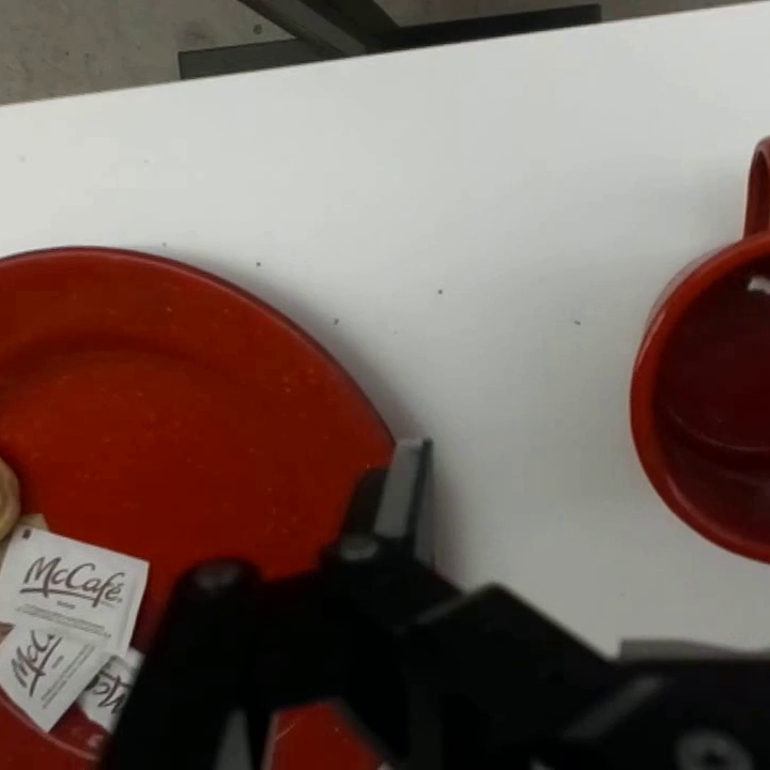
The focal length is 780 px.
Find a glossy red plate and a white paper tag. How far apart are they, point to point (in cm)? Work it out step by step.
Glossy red plate: pixel (188, 434), depth ≈ 32.0 cm
White paper tag: pixel (70, 584), depth ≈ 33.5 cm
Difference across the image ≈ 8.6 cm
Depth difference = 33.5 - 32.0 = 1.5 cm
Straight-line distance = sqrt(difference across the image^2 + depth difference^2) = sqrt(8.6^2 + 1.5^2) = 8.7 cm
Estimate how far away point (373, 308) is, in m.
0.301
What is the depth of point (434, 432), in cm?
30.6
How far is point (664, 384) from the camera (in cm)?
27.9
